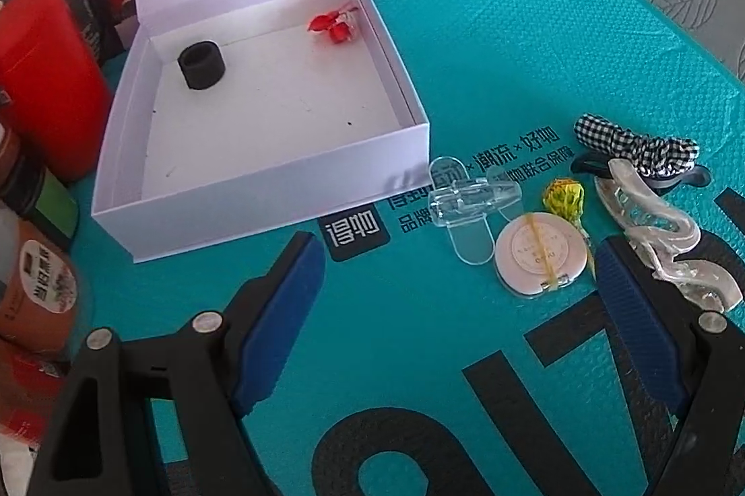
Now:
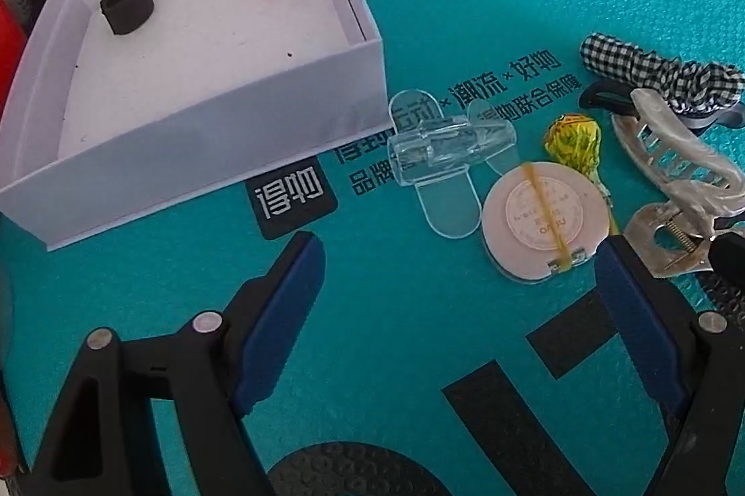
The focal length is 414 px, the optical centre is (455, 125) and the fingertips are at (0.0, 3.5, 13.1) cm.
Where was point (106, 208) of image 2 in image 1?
[195, 233]
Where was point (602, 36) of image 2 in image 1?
[591, 117]
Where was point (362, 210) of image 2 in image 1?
[408, 243]
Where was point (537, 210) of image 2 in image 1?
[533, 246]
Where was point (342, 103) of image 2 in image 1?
[395, 166]
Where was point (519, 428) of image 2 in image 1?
[517, 401]
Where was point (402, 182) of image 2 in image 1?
[438, 224]
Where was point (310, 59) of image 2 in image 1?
[373, 135]
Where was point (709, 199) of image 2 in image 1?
[662, 240]
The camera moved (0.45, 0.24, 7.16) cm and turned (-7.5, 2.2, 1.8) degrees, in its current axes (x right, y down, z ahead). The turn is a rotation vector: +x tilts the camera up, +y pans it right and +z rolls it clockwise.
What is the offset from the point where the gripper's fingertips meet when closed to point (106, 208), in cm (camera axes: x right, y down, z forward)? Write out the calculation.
In image 1: (195, 233)
Lens distortion: too large to triangulate
Depth by eye ≈ 14.4 cm
Right of the camera ≈ -16.9 cm
Down from the camera ≈ 4.0 cm
From the fingertips = (right, down, depth) - fingertips = (-16.9, 4.0, 14.4) - (0.0, 3.5, 13.1) = (-16.9, 0.5, 1.3) cm
Is that point where the fingertips would close? no
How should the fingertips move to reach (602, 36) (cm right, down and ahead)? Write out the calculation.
In image 1: (591, 117)
Lens distortion: too large to triangulate
Depth by eye ≈ 21.5 cm
Right of the camera ≈ 8.1 cm
Down from the camera ≈ -4.9 cm
From the fingertips = (right, down, depth) - fingertips = (8.1, -4.9, 21.5) - (0.0, 3.5, 13.1) = (8.1, -8.4, 8.4) cm
Is that point where the fingertips would close? no
